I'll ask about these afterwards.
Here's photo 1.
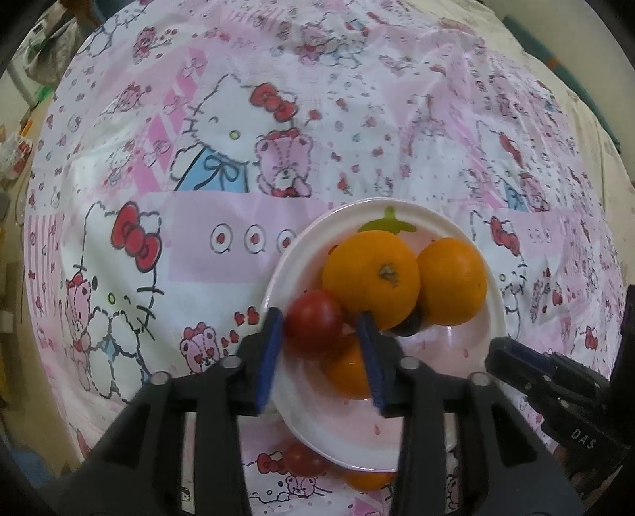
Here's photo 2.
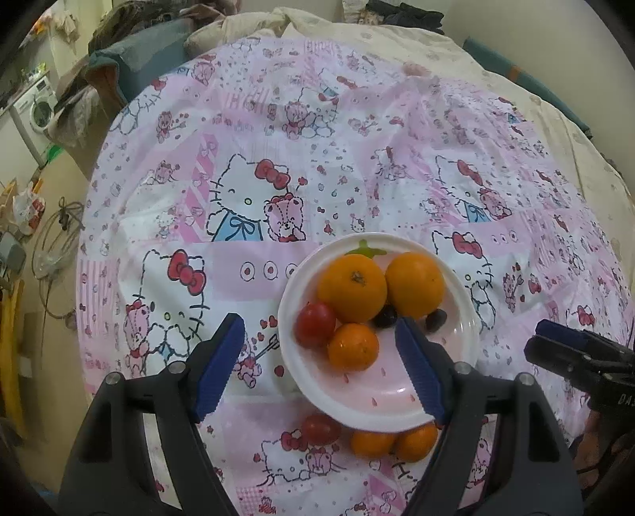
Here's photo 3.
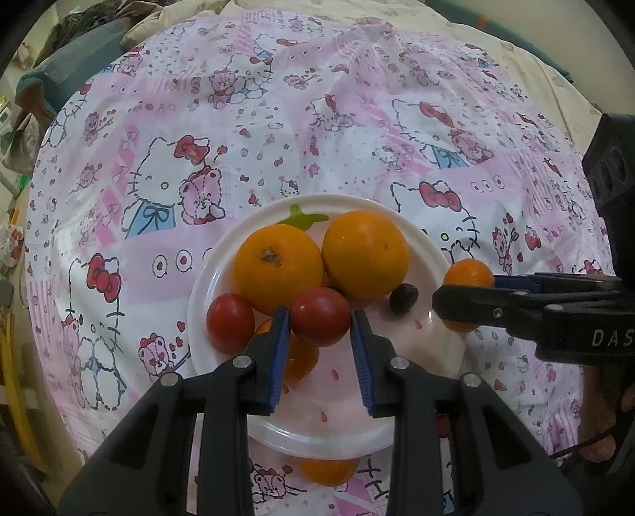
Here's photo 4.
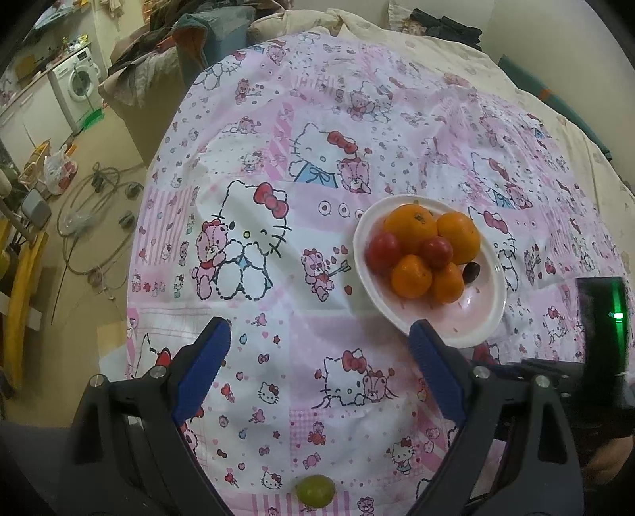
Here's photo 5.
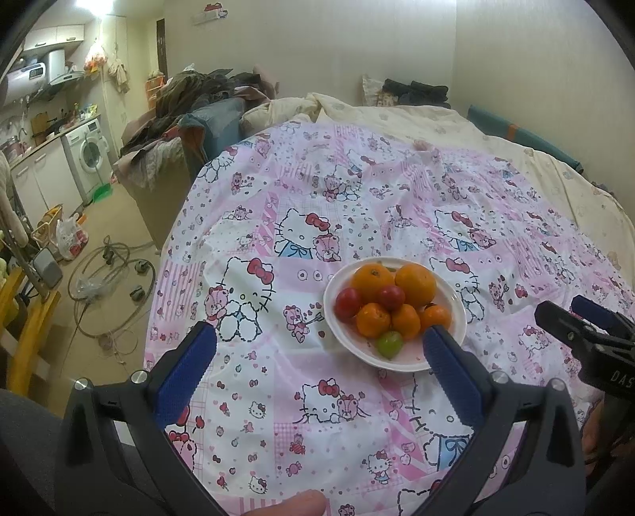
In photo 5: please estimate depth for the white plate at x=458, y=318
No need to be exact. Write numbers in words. Two hundred eighty-eight millimetres
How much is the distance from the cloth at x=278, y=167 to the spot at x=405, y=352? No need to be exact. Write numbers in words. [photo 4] Two hundred fifty millimetres
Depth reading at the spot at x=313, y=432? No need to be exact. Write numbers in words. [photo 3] One hundred twenty-four millimetres
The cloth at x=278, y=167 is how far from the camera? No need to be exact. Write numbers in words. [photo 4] Two hundred eighty-one millimetres
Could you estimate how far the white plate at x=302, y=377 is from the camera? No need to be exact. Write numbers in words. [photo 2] One hundred seventy-four millimetres
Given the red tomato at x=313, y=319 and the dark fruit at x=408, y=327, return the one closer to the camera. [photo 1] The red tomato
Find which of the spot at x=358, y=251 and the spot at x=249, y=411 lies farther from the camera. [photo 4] The spot at x=358, y=251
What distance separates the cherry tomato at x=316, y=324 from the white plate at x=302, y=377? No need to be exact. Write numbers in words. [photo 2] Forty-four millimetres
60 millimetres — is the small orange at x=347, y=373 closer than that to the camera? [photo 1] No
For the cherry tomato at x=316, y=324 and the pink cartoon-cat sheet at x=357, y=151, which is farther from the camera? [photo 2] The pink cartoon-cat sheet
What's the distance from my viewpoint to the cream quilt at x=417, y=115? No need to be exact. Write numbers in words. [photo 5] One thousand one hundred thirty-two millimetres
